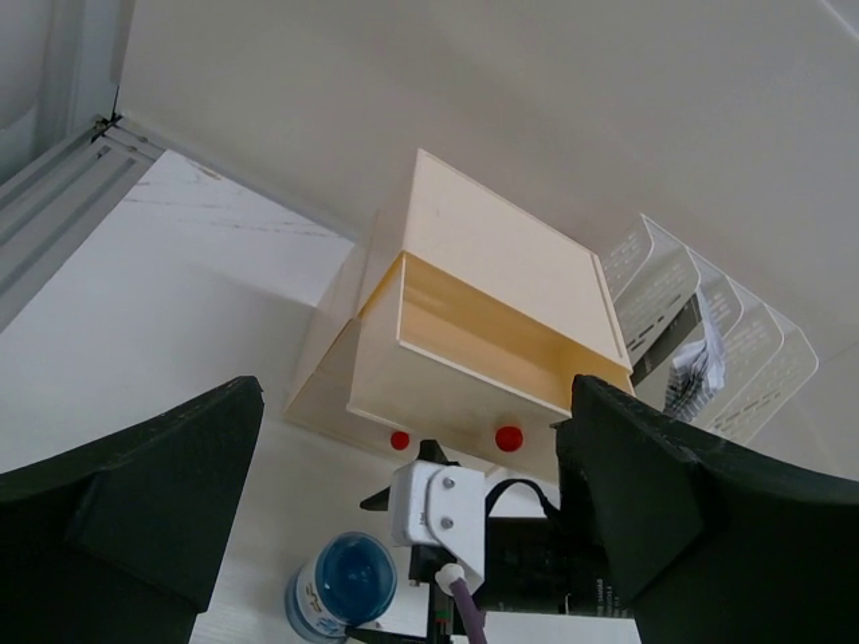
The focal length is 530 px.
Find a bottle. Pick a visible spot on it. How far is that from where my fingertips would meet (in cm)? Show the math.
Where the fingertips would meet: at (412, 386), depth: about 14.9 cm
Bottle: at (344, 589), depth: about 37.4 cm
Ahead = object depth - fingertip depth = 37.4 - 14.9 = 22.5 cm
Right of the fingertips: about -5.8 cm
Down from the fingertips: about 17.0 cm
Total distance = sqrt(ahead^2 + right^2 + down^2) = sqrt(22.5^2 + (-5.8)^2 + 17.0^2) = 28.8 cm
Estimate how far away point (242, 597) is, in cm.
39.7
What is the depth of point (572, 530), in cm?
29.5
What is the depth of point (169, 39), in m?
0.61
